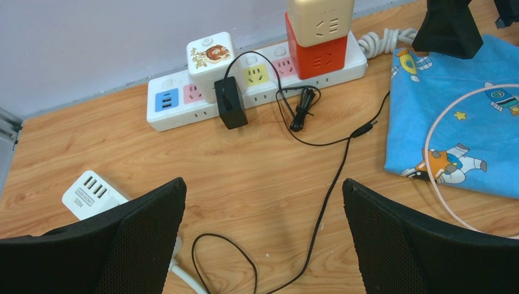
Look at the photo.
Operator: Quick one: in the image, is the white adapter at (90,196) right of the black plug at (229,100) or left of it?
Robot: left
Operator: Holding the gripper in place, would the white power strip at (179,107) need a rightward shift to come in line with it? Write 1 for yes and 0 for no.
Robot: 1
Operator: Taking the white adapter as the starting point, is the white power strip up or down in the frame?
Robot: up
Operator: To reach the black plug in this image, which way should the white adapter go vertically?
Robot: up
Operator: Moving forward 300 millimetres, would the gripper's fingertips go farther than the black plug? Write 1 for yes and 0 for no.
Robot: 1
